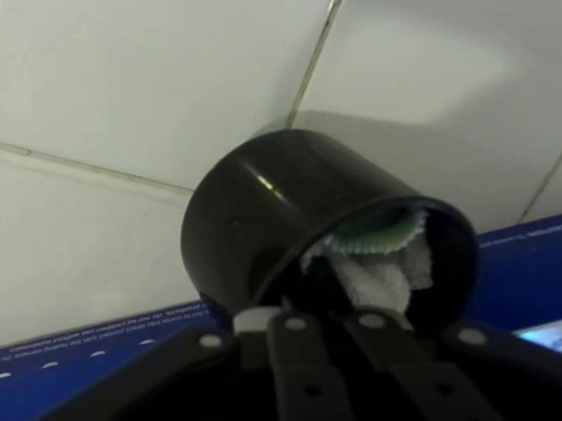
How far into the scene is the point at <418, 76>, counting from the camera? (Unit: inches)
About 9.4 inches from the camera.
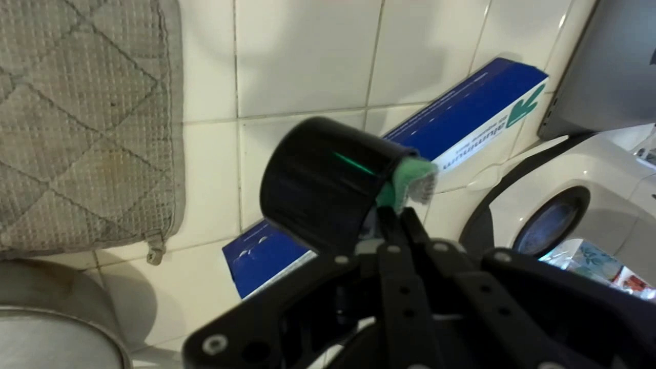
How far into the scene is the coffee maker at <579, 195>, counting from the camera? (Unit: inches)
About 20.1 inches from the camera.
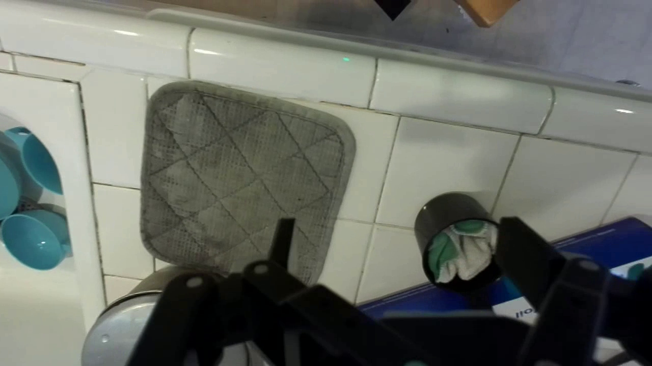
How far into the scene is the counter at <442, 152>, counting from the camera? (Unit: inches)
About 13.9 inches from the camera.
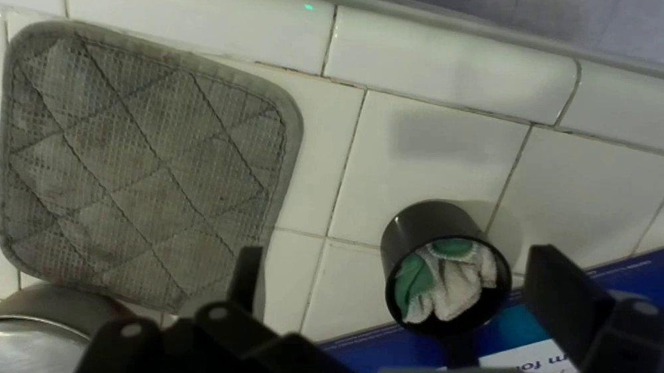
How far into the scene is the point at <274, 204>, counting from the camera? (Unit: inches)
About 13.8 inches from the camera.
